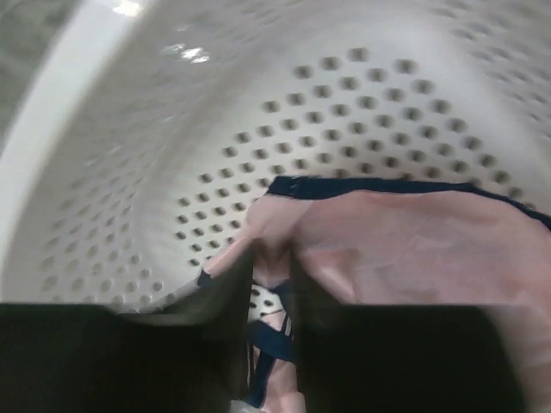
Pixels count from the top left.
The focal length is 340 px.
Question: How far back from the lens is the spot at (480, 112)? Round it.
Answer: about 15 centimeters

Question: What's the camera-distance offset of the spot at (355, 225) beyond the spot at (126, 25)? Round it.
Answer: about 8 centimeters

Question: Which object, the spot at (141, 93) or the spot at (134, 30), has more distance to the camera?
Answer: the spot at (141, 93)

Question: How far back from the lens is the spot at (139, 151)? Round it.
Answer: about 14 centimeters

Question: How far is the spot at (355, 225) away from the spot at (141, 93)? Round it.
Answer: about 10 centimeters

